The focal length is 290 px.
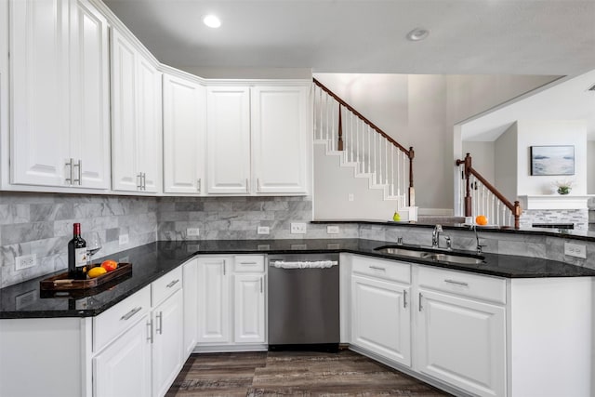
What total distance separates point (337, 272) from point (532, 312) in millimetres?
1373

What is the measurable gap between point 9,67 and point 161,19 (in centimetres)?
160

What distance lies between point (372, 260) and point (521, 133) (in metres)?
6.37

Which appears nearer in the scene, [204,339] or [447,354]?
[447,354]

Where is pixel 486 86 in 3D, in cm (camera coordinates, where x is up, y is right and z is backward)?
(191, 322, -494)

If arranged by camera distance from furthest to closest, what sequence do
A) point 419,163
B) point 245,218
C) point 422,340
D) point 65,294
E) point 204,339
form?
point 419,163
point 245,218
point 204,339
point 422,340
point 65,294

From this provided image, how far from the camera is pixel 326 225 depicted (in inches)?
131

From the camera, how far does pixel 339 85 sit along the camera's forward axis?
5.95 m

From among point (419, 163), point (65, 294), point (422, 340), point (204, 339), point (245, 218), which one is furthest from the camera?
point (419, 163)

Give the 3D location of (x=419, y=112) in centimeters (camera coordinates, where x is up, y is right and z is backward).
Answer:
(187, 264, -627)

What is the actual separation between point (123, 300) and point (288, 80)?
7.91 ft

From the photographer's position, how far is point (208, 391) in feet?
7.01

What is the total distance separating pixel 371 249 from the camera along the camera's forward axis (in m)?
2.62

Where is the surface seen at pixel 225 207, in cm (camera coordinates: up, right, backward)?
(-11, -82, -329)

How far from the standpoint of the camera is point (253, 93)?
116 inches

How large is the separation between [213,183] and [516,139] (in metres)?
6.98

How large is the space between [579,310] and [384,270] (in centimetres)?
119

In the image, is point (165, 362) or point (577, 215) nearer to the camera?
point (165, 362)

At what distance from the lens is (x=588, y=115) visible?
6.28 metres

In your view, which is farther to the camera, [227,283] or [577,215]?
[577,215]

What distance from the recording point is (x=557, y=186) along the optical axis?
6496 millimetres

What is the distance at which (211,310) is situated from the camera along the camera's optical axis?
8.49 feet

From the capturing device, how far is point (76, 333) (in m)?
1.20
